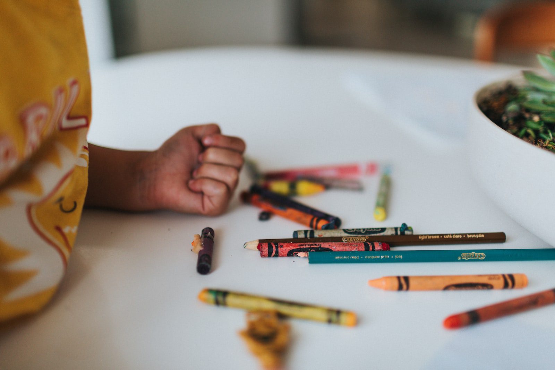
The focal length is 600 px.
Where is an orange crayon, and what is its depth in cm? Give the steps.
Pixel: (451, 282)
Edges: (368, 283), (527, 281)
Apparent size = √((527 − 368)² + (283 − 281)²) = 159 px
Actual size ≈ 8.6 cm
Depth = focal length × actual size / apparent size = 600 × 8.6 / 159 = 32.5 cm
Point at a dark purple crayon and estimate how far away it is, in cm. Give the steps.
Pixel: (205, 251)
Edges: (203, 274), (208, 227)
Apparent size = √((208 − 203)² + (274 − 227)²) = 47 px
Actual size ≈ 2.8 cm
Depth = focal length × actual size / apparent size = 600 × 2.8 / 47 = 35.7 cm
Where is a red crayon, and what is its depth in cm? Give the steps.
Pixel: (317, 248)
Edges: (258, 249), (388, 246)
Apparent size = √((388 − 258)² + (249 − 246)²) = 130 px
Actual size ≈ 7.6 cm
Depth = focal length × actual size / apparent size = 600 × 7.6 / 130 = 35.1 cm
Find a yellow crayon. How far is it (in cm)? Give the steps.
Pixel: (277, 307)
Edges: (198, 293), (355, 320)
Apparent size = √((355 − 198)² + (320 − 293)²) = 159 px
Actual size ≈ 8.2 cm
Depth = focal length × actual size / apparent size = 600 × 8.2 / 159 = 30.9 cm
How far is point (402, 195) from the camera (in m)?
0.42
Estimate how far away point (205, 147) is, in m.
0.42
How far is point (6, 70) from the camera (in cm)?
28.0
